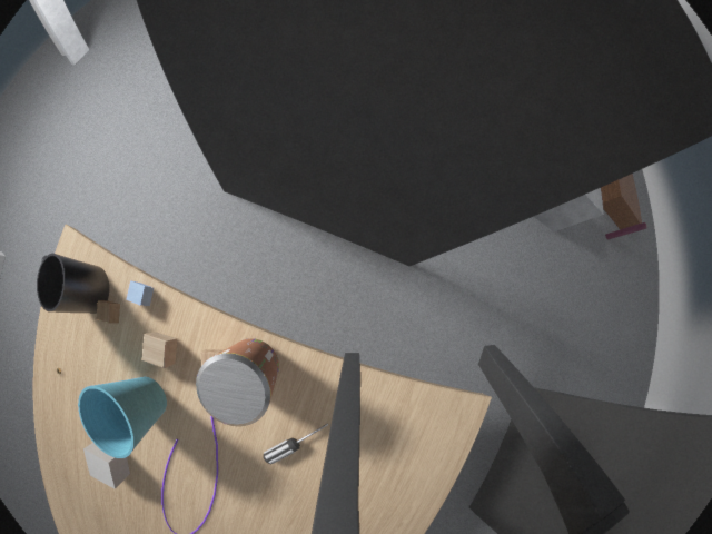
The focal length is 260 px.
the depth at the cube located at x=159, y=349?
(A) 105 mm
(B) 243 mm
(C) 369 mm
(D) 160 mm
B
The cup located at x=135, y=406 closer than 100 mm to the lens?
(A) Yes
(B) No
B
how far away is the screwdriver located at x=285, y=448 from the camera in this shot
(A) 562 mm
(B) 130 mm
(C) 271 mm
C
Looking at this photo, what's the depth of the mug located at x=76, y=287?
(A) 190 mm
(B) 394 mm
(C) 821 mm
(D) 1709 mm
A
